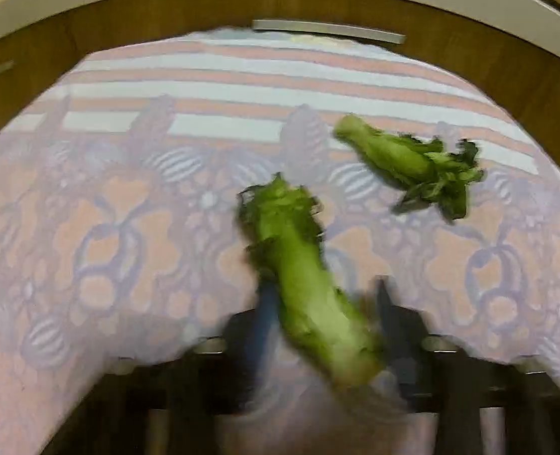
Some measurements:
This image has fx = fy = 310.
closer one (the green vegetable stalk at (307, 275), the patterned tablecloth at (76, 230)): The green vegetable stalk
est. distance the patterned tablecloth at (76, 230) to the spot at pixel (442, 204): 8 inches
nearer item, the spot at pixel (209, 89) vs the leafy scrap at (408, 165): The leafy scrap at (408, 165)
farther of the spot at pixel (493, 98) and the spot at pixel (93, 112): The spot at pixel (493, 98)
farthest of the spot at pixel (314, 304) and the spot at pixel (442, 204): The spot at pixel (442, 204)
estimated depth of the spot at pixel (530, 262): 5 inches
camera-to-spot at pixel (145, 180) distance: 6 inches
